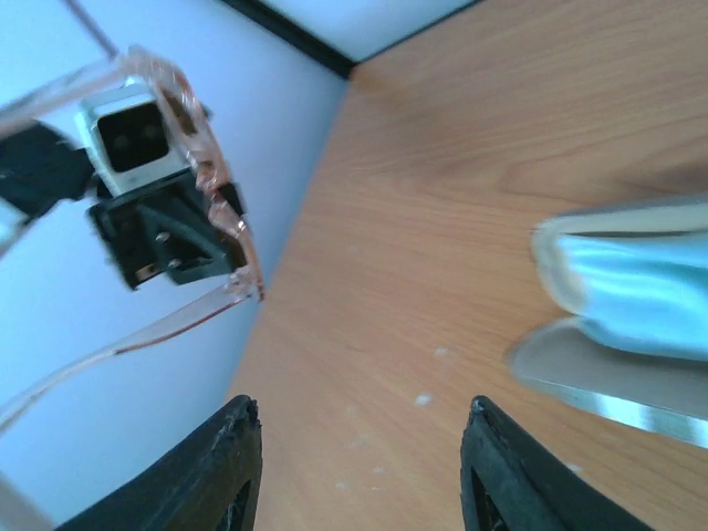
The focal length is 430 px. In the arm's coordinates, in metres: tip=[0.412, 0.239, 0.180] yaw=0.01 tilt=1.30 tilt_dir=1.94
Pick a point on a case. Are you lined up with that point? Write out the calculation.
Case: pixel (653, 393)
Spot straight below the gripper: (690, 495)
Offset right in the image ≈ 0.015 m (as if seen from straight overhead; perspective puts the point's pixel left of the landing spot)
Offset up in the image ≈ 0.031 m
Image right, in the arm's axes = (cos(yaw), sin(yaw)) = (cos(0.01), sin(0.01)) = (1.000, 0.010)
Image up, in the arm's axes = (-sin(yaw), cos(yaw)) = (-0.010, 1.000)
Move = offset right × image right + offset up × image up = 0.015 × (1.000, 0.010) + 0.031 × (-0.010, 1.000) = (0.015, 0.031) m
New position = tip + move = (0.412, 0.239) + (0.015, 0.031) = (0.427, 0.270) m
Length of the move = √(0.015² + 0.031²) = 0.034 m
Lined up (within 0.02 m)? 0.034 ≥ 0.02, so no
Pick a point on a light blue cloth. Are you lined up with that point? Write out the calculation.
Light blue cloth: pixel (645, 282)
Spot straight below the gripper: (690, 495)
Offset right in the image ≈ 0.026 m (as if seen from straight overhead; perspective puts the point's pixel left of the landing spot)
Offset up in the image ≈ 0.084 m
Image right, in the arm's axes = (cos(yaw), sin(yaw)) = (cos(0.01), sin(0.01)) = (1.000, 0.010)
Image up, in the arm's axes = (-sin(yaw), cos(yaw)) = (-0.010, 1.000)
Move = offset right × image right + offset up × image up = 0.026 × (1.000, 0.010) + 0.084 × (-0.010, 1.000) = (0.025, 0.084) m
New position = tip + move = (0.412, 0.239) + (0.025, 0.084) = (0.437, 0.323) m
Length of the move = √(0.025² + 0.084²) = 0.088 m
Lined up (within 0.02 m)? 0.088 ≥ 0.02, so no
